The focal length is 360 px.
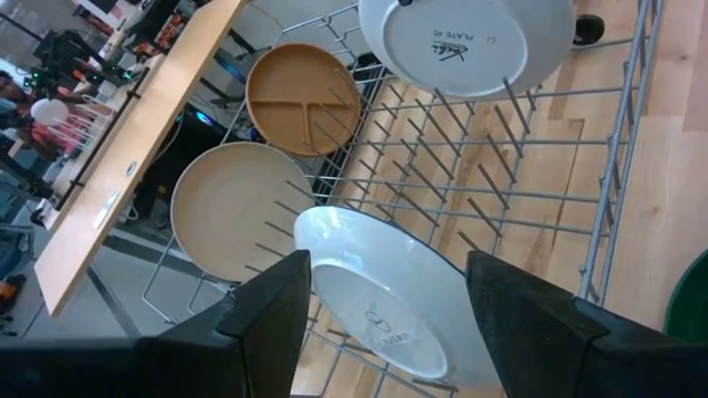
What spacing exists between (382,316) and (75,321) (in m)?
4.040

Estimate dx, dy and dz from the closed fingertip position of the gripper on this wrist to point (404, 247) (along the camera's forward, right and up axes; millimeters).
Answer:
(120, 20, -10)

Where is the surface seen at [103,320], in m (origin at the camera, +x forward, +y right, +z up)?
(2.913, -2.086, -0.968)

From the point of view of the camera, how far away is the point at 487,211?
442 mm

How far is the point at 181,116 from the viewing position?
229.8 centimetres

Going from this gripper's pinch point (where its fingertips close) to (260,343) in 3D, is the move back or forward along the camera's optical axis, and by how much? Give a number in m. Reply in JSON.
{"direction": "back", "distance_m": 0.044}

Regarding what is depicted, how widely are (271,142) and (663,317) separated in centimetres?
48.9

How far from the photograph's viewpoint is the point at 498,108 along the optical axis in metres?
0.488

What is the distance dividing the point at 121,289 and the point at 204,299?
132.9 cm

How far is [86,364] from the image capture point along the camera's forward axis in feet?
0.115

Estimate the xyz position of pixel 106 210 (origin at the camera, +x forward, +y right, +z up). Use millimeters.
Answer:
(1568, -1107, -37)

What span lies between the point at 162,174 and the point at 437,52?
2151 mm

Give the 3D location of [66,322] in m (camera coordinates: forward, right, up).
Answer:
(3.336, -2.734, -1.130)

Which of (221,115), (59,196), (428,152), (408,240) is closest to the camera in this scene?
(408,240)

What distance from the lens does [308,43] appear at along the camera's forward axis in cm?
55.5

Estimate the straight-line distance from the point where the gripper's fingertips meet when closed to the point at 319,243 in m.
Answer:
0.176

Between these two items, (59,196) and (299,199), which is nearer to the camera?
(299,199)

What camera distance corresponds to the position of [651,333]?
0.200 ft

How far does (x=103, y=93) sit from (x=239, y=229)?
2599mm

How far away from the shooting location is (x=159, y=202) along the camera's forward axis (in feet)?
6.764

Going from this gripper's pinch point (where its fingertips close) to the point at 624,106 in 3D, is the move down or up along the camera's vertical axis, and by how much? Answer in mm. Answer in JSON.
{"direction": "up", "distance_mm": 85}

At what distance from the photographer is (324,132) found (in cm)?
57.4

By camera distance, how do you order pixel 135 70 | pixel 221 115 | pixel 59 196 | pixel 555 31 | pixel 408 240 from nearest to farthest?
1. pixel 408 240
2. pixel 555 31
3. pixel 59 196
4. pixel 135 70
5. pixel 221 115

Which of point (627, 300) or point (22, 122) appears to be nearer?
point (627, 300)

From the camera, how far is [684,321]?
0.274 meters

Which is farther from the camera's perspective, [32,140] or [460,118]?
[32,140]

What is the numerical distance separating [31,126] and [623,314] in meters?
3.075
